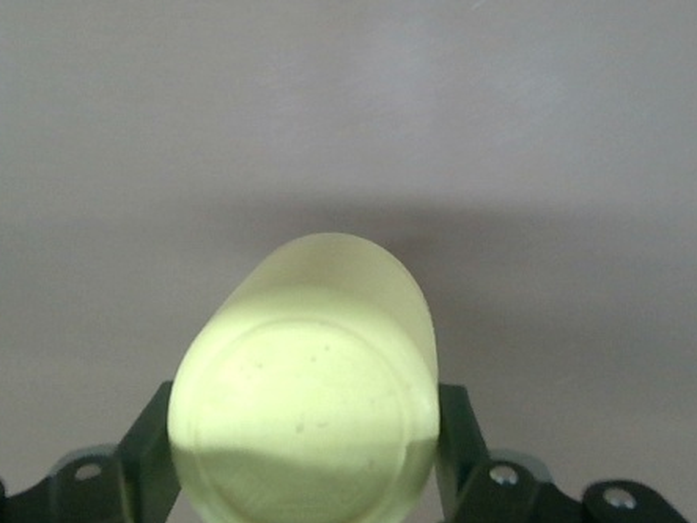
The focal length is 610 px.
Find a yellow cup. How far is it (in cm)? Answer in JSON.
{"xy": [302, 405], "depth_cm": 13.0}
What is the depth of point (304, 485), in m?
0.13
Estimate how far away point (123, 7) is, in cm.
32.5
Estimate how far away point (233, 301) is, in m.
0.14
